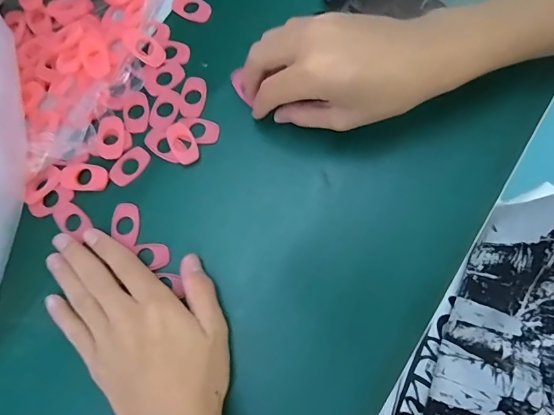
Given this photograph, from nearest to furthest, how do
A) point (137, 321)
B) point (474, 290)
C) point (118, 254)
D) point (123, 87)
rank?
1. point (137, 321)
2. point (118, 254)
3. point (123, 87)
4. point (474, 290)

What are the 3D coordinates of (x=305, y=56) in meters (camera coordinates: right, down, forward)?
(0.016, -0.088, 0.230)

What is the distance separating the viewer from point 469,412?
34.7 centimetres

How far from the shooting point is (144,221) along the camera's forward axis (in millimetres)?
286

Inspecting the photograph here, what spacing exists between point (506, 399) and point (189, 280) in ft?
0.900

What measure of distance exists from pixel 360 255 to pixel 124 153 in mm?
198

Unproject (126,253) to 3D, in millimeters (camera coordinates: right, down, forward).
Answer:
(-103, 32, 271)

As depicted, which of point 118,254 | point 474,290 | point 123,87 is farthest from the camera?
point 474,290

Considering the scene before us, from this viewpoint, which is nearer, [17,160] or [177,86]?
[17,160]

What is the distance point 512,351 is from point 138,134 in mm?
336

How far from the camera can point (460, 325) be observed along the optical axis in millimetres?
368

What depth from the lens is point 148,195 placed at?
29.0 cm

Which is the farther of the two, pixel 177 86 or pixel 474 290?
pixel 474 290

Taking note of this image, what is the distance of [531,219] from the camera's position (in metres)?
0.330

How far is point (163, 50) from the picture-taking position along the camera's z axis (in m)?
0.309

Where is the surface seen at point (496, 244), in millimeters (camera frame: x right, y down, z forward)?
(198, 33, 362)

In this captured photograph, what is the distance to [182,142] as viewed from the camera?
0.967 feet

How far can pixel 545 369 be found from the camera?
0.297 metres

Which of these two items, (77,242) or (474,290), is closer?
(77,242)

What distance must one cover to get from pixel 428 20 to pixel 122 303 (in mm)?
258

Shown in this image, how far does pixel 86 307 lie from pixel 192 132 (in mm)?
142

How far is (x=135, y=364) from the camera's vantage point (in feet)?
0.774

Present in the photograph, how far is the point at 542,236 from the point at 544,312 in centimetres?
6.2
